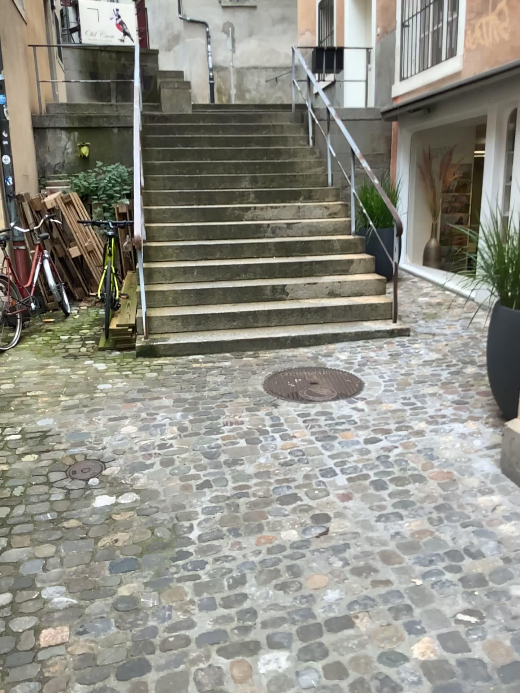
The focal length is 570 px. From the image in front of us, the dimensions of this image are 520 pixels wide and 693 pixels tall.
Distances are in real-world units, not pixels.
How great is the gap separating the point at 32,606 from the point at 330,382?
2.44m

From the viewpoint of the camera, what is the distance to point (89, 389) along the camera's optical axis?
13.1 feet

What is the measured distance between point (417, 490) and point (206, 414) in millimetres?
1431

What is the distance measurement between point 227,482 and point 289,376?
4.68ft

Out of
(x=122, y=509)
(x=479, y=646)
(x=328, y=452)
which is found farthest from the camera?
(x=328, y=452)

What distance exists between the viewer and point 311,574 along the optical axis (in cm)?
219

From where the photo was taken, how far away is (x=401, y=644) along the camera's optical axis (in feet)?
6.12

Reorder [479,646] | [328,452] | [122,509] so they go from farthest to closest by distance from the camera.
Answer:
[328,452]
[122,509]
[479,646]

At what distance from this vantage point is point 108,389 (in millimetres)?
3982

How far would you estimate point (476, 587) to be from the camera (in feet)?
6.88

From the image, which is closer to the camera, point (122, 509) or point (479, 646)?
point (479, 646)

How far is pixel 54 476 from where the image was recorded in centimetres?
291

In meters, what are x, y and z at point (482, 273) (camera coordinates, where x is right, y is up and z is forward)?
(1.29, 0.38, 3.31)

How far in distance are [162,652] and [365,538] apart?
93cm

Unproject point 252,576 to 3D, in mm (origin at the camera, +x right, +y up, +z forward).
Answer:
(-27, -907, 2189)

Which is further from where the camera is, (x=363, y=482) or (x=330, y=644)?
(x=363, y=482)

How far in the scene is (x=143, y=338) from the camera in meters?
4.85

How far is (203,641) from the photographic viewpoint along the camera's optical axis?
6.26 ft

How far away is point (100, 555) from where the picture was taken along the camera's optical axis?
2330 mm

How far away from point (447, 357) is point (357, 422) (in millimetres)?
1365

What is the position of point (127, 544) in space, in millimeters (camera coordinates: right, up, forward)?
(-548, -856, 2393)

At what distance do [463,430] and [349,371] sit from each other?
1166 millimetres
